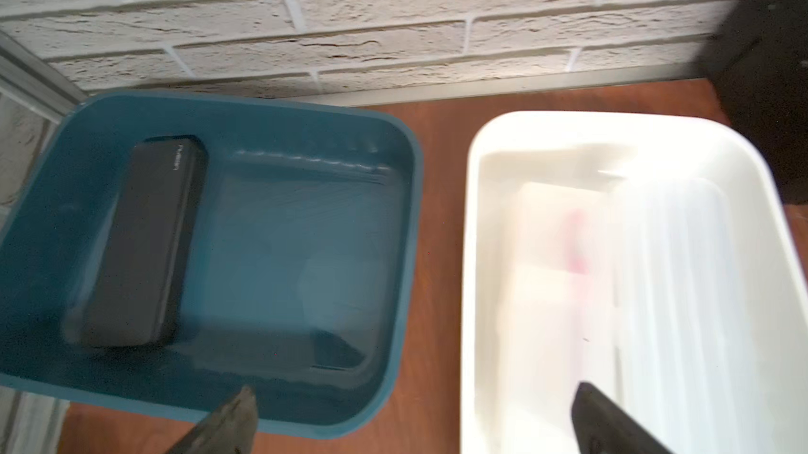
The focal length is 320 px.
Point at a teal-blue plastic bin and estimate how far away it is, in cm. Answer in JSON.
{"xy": [314, 226], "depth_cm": 33.7}
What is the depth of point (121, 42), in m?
0.335
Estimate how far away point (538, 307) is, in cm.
21.8
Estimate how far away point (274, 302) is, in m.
0.314
